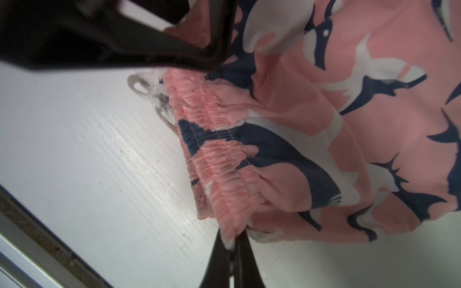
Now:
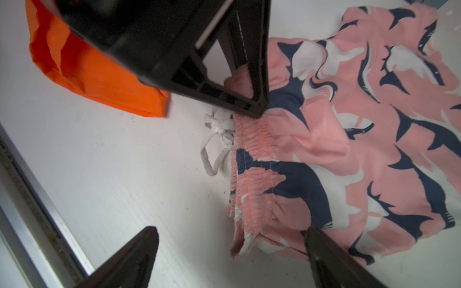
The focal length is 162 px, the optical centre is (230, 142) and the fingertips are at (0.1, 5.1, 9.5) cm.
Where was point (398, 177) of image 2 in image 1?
[431, 151]
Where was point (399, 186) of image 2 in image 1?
[428, 161]
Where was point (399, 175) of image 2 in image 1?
[435, 149]
